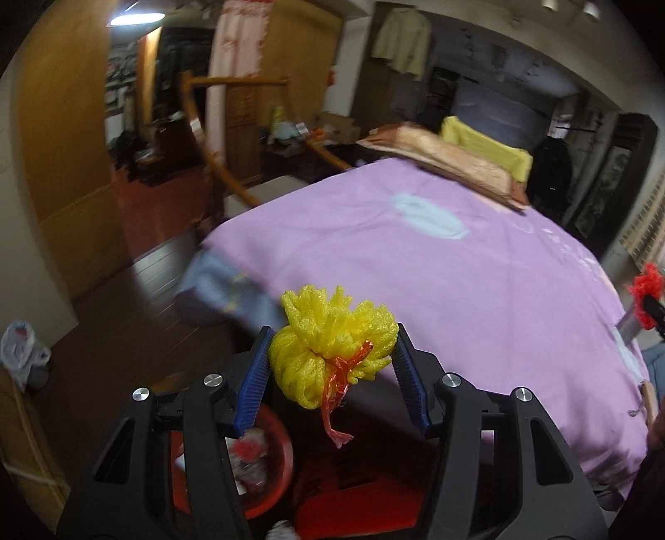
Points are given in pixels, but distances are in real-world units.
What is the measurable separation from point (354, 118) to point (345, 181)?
230.5cm

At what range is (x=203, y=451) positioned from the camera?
0.045 metres

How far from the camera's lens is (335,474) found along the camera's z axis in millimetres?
301

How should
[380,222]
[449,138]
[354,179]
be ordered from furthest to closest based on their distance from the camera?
[449,138]
[354,179]
[380,222]

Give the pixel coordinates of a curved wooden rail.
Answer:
(216, 158)

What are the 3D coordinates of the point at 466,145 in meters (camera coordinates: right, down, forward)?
(0.766, -0.693, 1.208)

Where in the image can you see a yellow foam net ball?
(328,345)

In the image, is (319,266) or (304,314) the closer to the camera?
(304,314)

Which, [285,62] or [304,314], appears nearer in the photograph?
[304,314]

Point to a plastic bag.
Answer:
(21, 353)

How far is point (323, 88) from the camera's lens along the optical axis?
2184mm

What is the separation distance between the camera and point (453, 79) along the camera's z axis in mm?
3692

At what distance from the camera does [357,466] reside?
1.009 feet

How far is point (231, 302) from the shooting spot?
0.242 m

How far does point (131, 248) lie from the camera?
4.699 ft

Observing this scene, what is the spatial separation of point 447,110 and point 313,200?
5.367m

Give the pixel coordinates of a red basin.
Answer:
(274, 470)

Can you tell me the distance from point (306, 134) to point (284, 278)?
0.995 m

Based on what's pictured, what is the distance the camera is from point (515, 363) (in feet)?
0.689

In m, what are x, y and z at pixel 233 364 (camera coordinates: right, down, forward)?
(-0.037, 0.037, 0.085)

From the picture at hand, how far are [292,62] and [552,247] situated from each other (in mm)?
2228
